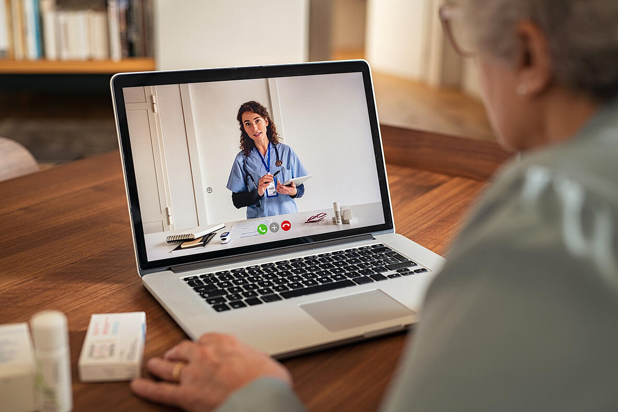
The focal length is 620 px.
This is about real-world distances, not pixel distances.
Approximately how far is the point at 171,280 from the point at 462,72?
243 inches

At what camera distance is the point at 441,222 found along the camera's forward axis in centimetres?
113

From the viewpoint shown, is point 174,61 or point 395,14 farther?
point 395,14

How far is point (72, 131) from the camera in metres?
2.92

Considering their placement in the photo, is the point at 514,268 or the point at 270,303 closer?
the point at 514,268

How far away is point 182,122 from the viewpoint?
3.05 ft

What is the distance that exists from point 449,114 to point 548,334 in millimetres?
5215

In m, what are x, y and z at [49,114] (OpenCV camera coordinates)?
(-1.30, -0.46, 3.12)

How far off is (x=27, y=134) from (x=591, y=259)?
9.50 ft

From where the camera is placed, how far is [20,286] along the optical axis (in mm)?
846

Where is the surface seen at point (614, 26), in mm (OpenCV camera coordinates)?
(208, -122, 423)

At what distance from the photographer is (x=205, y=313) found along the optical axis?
754 millimetres

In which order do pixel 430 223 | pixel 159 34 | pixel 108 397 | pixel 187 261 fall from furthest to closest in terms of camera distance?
pixel 159 34 → pixel 430 223 → pixel 187 261 → pixel 108 397

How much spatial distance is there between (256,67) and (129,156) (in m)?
0.24

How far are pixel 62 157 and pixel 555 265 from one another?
8.60ft

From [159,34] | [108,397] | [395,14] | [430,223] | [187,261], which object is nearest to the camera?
[108,397]

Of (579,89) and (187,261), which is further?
(187,261)

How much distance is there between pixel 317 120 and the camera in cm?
101

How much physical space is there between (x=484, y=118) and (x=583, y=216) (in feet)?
16.4

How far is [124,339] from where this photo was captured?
68 cm

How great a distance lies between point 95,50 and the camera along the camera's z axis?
2.79 meters

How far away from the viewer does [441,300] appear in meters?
0.45

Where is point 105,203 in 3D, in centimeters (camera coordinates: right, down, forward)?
(-39, 0, 118)
